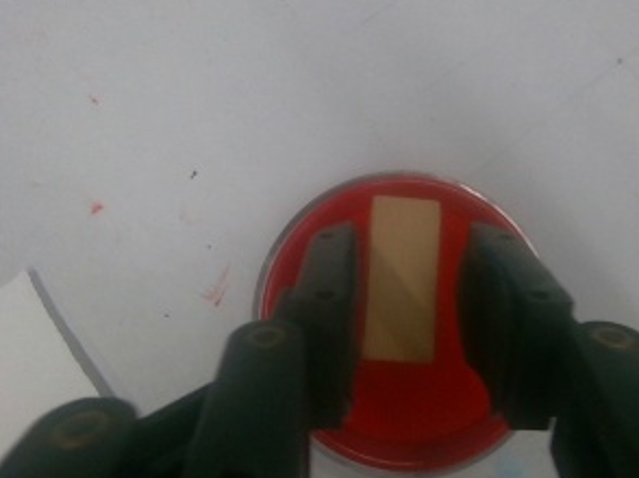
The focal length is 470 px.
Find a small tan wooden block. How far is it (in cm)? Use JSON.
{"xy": [403, 218], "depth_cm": 9.8}
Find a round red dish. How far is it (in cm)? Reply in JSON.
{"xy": [422, 426], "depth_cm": 11.9}
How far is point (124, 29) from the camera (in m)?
0.147
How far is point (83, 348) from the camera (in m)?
0.130
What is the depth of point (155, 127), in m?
0.142
